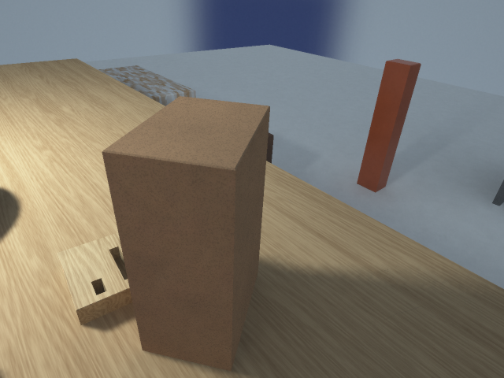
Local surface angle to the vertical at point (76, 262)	90°
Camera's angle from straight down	59°
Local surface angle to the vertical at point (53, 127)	90°
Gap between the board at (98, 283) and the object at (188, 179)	1.8 centimeters
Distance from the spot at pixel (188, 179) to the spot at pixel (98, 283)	19.8 centimeters
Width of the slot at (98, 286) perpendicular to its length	0.9 centimeters
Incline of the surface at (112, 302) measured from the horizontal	90°
